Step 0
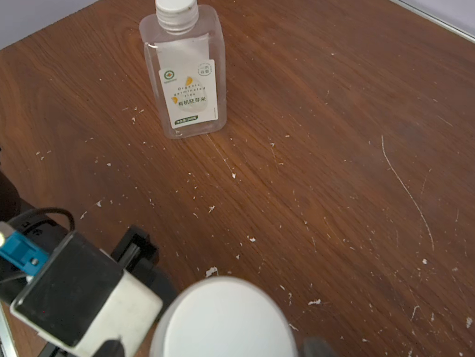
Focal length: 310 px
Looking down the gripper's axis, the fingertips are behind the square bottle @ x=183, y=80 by 284 mm.
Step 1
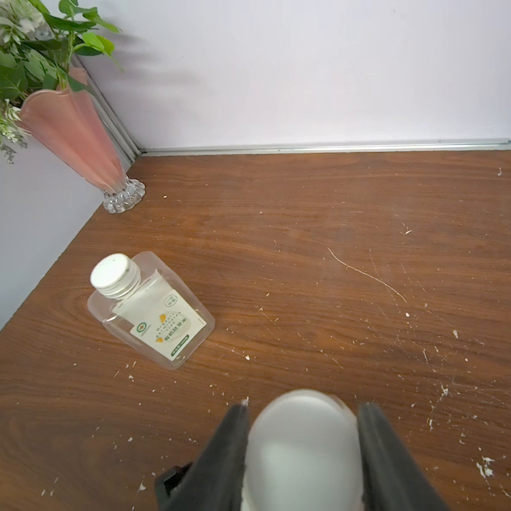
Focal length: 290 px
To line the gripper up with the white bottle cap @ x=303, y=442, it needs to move 3 mm right.
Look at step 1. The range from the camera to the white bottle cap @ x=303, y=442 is 81 mm.
